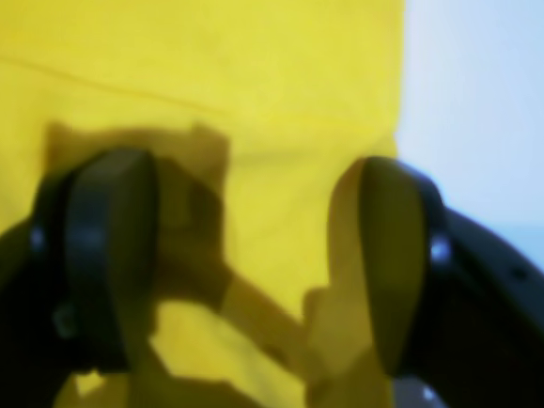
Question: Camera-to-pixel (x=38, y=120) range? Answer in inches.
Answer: 4.5 in, roughly.

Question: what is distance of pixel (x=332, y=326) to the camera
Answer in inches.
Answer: 4.7 in, roughly.

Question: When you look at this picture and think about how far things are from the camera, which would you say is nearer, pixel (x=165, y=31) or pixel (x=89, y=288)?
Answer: The closer one is pixel (x=89, y=288).

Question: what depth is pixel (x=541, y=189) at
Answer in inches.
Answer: I'd say 5.1 in.

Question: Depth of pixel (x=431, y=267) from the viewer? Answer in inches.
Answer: 3.2 in.

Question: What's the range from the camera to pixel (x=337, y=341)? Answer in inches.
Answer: Estimated at 4.7 in.

